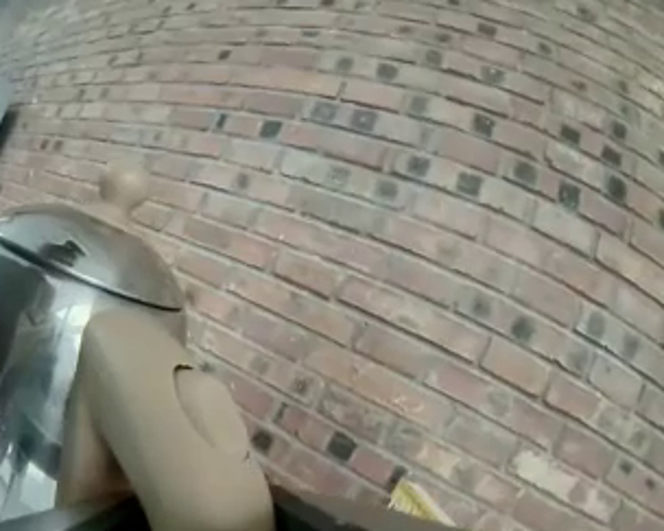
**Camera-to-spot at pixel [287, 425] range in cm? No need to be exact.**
50

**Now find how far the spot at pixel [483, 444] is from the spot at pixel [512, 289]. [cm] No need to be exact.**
23

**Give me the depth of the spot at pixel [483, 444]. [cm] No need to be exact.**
47

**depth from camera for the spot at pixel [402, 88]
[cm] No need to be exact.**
61

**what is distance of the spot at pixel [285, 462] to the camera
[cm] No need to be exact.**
49

